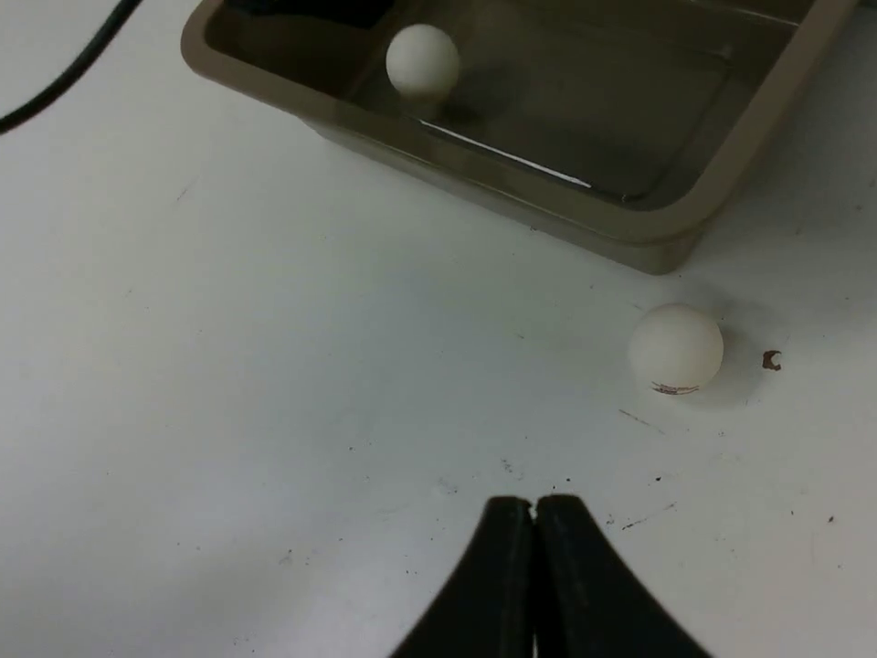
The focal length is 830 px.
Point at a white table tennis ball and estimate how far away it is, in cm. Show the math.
Location: (675, 344)
Edge pixels: (632, 335), (720, 364)
Apparent size = √((720 - 632)² + (364 - 335)²) = 93 px
Actual size ≈ 3.9 cm
Depth = focal length × actual size / apparent size = 830 × 3.9 / 93 = 34.8 cm
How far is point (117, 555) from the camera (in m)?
0.417
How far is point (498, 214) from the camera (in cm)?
44.6
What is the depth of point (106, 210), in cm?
52.4
